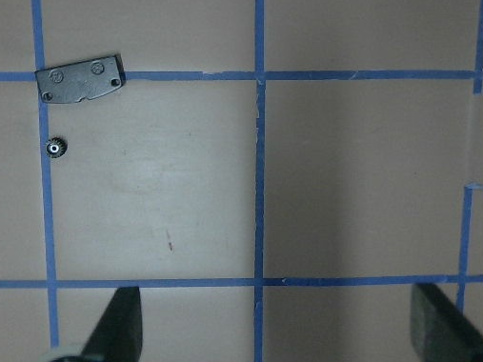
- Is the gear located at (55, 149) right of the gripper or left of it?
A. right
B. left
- B
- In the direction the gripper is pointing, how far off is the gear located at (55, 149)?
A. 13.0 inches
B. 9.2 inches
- A
